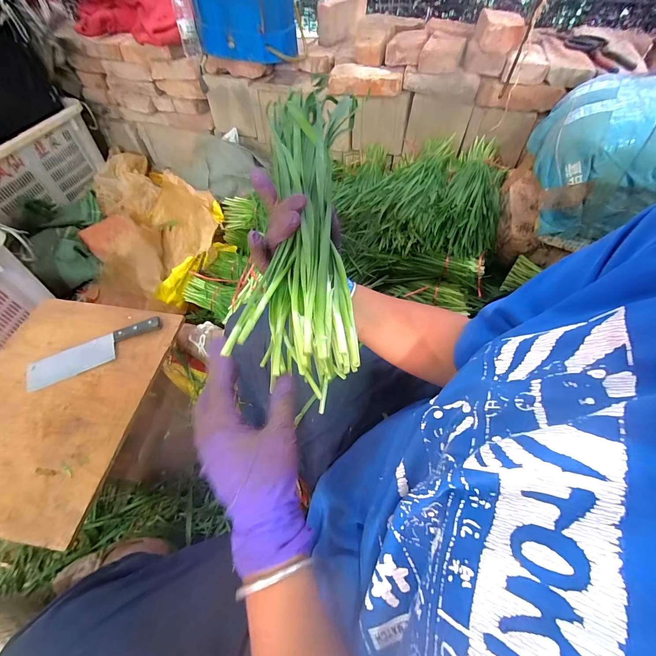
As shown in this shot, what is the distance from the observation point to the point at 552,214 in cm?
77.4

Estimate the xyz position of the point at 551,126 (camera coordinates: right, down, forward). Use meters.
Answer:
(0.518, -0.466, 0.728)

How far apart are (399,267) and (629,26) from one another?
3.693 ft

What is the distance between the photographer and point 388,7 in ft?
4.025

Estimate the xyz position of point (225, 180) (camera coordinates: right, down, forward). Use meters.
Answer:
(-0.394, -0.566, 1.202)

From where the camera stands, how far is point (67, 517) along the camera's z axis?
1.695 ft

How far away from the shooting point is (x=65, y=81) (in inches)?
55.30

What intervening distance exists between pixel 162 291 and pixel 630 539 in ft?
3.677

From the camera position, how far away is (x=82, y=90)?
146.7 cm

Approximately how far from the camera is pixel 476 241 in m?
0.932

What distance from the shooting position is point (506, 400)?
0.201 metres

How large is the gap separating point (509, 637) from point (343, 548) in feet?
0.539

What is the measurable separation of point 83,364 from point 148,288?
0.519m

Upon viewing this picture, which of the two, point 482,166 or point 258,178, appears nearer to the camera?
point 258,178

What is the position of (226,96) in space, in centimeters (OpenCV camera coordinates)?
(-41.1, -93.6, 127.1)

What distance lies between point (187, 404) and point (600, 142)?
3.769ft

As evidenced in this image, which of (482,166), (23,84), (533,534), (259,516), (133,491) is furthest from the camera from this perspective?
(23,84)

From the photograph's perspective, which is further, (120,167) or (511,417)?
(120,167)

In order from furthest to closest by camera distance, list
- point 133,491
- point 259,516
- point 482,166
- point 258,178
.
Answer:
point 482,166, point 133,491, point 258,178, point 259,516

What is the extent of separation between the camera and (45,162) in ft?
4.227

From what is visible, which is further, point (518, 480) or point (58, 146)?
point (58, 146)

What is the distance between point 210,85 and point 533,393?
1.569 meters

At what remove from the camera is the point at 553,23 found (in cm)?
109.1
